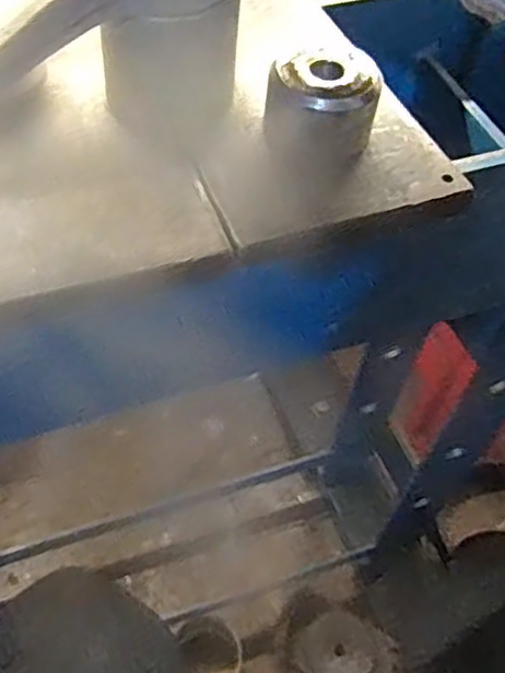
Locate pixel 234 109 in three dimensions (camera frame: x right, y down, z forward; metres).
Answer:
(-0.008, -0.100, 0.295)

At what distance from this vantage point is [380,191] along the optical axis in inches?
10.79

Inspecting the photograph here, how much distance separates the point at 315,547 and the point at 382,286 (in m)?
0.34

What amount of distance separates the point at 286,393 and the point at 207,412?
0.515 ft

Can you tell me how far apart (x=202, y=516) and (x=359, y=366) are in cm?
28.5

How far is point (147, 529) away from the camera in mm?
946

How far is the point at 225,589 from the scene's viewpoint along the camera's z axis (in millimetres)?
944

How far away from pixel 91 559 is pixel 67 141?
2.446ft

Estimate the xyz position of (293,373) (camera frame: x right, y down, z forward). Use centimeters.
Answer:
(4.8, 4.2, 93.6)

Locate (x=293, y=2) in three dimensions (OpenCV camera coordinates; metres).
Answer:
(0.021, -0.176, 0.351)

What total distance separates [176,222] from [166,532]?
0.76m

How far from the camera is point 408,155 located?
0.29 metres

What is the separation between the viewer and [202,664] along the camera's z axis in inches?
32.35

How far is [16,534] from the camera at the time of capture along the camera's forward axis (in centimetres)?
90.1

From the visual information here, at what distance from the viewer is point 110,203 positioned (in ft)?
0.86

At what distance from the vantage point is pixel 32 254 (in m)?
0.25

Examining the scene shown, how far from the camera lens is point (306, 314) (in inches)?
36.43
